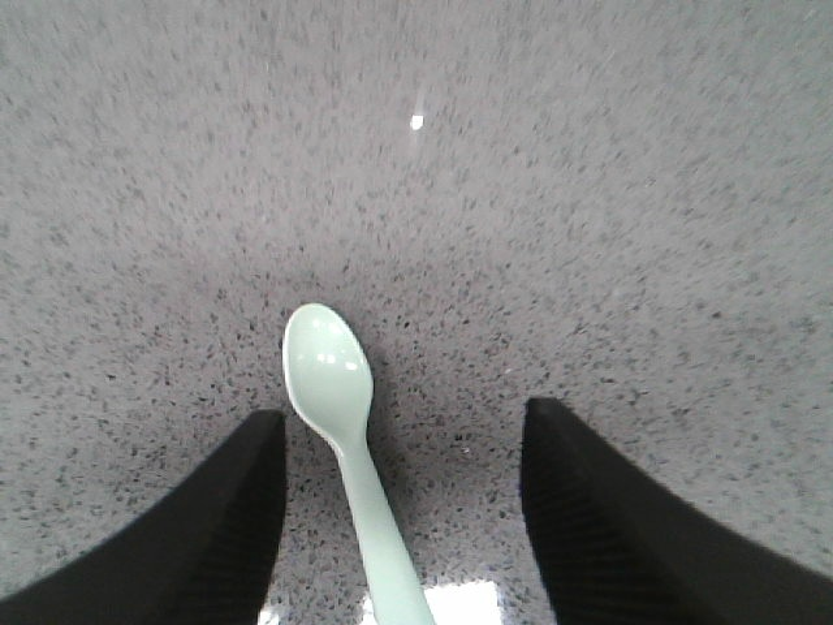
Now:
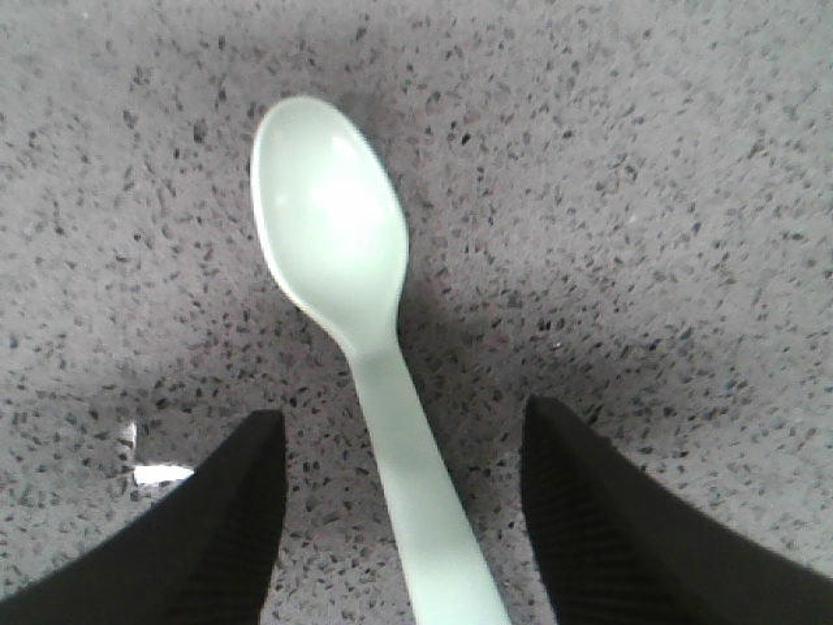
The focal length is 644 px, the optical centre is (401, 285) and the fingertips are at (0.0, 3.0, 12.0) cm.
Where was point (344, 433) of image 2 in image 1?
[334, 509]
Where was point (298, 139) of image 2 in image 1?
[310, 326]
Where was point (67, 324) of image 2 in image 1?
[167, 440]
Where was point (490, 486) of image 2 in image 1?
[428, 546]
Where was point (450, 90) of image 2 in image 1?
[397, 298]
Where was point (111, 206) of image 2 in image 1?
[199, 368]
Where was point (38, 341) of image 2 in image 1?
[149, 451]
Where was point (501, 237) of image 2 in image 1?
[430, 382]
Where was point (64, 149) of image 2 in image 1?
[174, 335]
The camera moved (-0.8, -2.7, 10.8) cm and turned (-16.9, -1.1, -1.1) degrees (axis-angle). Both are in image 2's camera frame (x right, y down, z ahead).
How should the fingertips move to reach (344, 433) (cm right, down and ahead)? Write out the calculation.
In image 1: (334, 509)
Lens distortion: small
With the camera's turn undone = (334, 509) rotated by (16.9, 1.1, 1.1) degrees = (348, 309)
Shift in y = 309 − 433 = -124 px
Pixels from centre = 309 − 285 = 24 px
Depth = (focal length × move down − pixels from centre × move ahead) / shift = (644 × (-2.7) − 24 × 10.8) / (-124) = (-1738.8 − 259.2) / (-124) = -1998 / (-124) = 16.1 cm
Right of the camera = (x − centre x) × depth / focal length = (344 − 401) × 16.1 / 644 = -1.4 cm
Down from the camera = (y − centre y) × depth / focal length = (433 − 285) × 16.1 / 644 = 3.7 cm
Offset = (right, down, depth) − fingertips = (-1.4, 3.7, 16.1) − (0.0, 3.0, 12.0) = (-1.4, 0.7, 4.1) cm
Between the fingers? no
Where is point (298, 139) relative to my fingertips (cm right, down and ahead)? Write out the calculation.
In image 1: (310, 326)
Lens distortion: small
With the camera's turn undone = (310, 326) rotated by (16.9, 1.1, 1.1) degrees = (322, 132)
Shift in x = 322 − 298 = 24 px
Pixels from centre = 322 − 401 = -79 px
Depth = (focal length × move right − pixels from centre × move ahead) / shift = (644 × (-0.8) − (-79) × 10.8) / 24 = (-515.2 − (-853.2)) / 24 = 338 / 24 = 14.1 cm
Right of the camera = (x − centre x) × depth / focal length = (298 − 401) × 14.1 / 644 = -2.3 cm
Down from the camera = (y − centre y) × depth / focal length = (139 − 285) × 14.1 / 644 = -3.2 cm
Offset = (right, down, depth) − fingertips = (-2.3, -3.2, 14.1) − (0.0, 3.0, 12.0) = (-2.3, -6.2, 2.1) cm
Between the fingers? no
